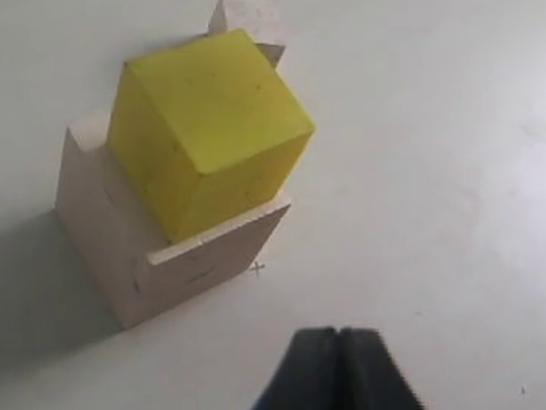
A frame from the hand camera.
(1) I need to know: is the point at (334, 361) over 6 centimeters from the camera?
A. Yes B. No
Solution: A
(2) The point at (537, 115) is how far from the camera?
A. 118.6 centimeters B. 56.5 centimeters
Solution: B
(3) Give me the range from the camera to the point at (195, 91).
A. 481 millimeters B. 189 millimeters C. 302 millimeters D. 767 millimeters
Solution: C
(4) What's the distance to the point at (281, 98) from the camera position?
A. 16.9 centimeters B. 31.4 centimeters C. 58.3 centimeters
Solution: B
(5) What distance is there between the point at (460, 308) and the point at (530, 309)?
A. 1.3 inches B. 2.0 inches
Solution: B
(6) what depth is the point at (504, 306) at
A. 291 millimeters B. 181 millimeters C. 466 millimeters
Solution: C
